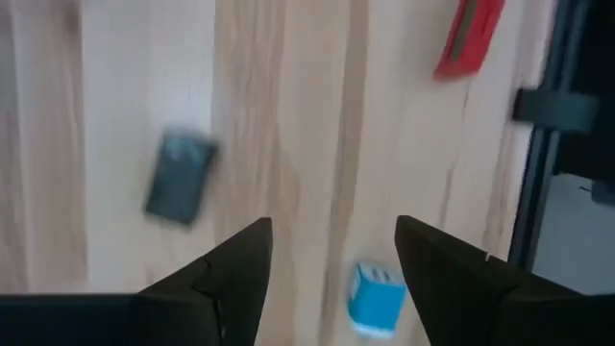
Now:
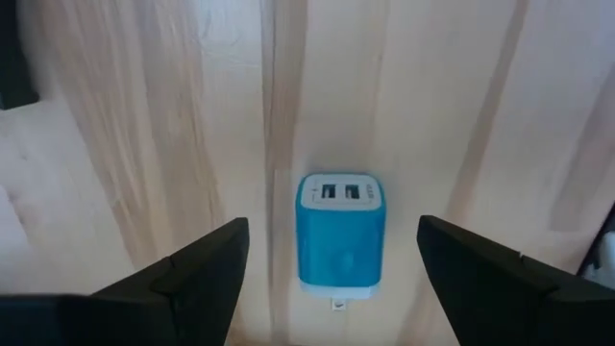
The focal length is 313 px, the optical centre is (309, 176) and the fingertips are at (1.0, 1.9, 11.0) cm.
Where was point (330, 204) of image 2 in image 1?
[376, 280]
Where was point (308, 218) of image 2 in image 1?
[364, 285]
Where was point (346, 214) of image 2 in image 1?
[385, 287]
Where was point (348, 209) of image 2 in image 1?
[387, 284]
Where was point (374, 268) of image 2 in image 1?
[393, 318]
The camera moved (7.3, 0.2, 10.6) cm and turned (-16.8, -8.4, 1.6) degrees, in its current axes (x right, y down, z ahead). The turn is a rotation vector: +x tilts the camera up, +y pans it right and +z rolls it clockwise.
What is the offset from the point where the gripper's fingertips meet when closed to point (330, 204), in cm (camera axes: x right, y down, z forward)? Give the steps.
Same point in image 1: (376, 280)
Lens distortion: small
Corrected for the turn = (376, 280) rotated by (16.8, 8.4, -1.6) degrees = (423, 184)
Disparity in x = 423 - 330 = 93 px
Pixels from centre = 423 - 309 = 114 px
Depth = (focal length * move right - pixels from centre * move ahead) / disparity = (313 * 7.3 - 114 * 10.6) / 93 = (2284.9 - 1208.4) / 93 = 1076.5 / 93 = 11.6 cm
Right of the camera = (x - centre x) * depth / focal length = (330 - 309) * 11.6 / 313 = 0.8 cm
Down from the camera = (y - centre y) * depth / focal length = (204 - 176) * 11.6 / 313 = 1.0 cm
From the fingertips = (right, down, depth) - fingertips = (0.8, 1.0, 11.6) - (1.0, 1.9, 11.0) = (-0.2, -0.9, 0.6) cm
Between the fingers? maybe
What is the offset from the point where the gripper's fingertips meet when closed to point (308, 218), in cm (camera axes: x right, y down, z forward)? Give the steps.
Same point in image 1: (364, 285)
Lens distortion: small
Corrected for the turn = (364, 285) rotated by (16.8, 8.4, -1.6) degrees = (410, 189)
Disparity in x = 410 - 308 = 102 px
Pixels from centre = 410 - 309 = 101 px
Depth = (focal length * move right - pixels from centre * move ahead) / disparity = (313 * 7.3 - 101 * 10.6) / 102 = (2284.9 - 1070.6) / 102 = 1214.3 / 102 = 11.9 cm
Right of the camera = (x - centre x) * depth / focal length = (308 - 309) * 11.9 / 313 = 0.0 cm
Down from the camera = (y - centre y) * depth / focal length = (218 - 176) * 11.9 / 313 = 1.6 cm
From the fingertips = (right, down, depth) - fingertips = (0.0, 1.6, 11.9) - (1.0, 1.9, 11.0) = (-1.0, -0.3, 0.9) cm
Between the fingers? maybe
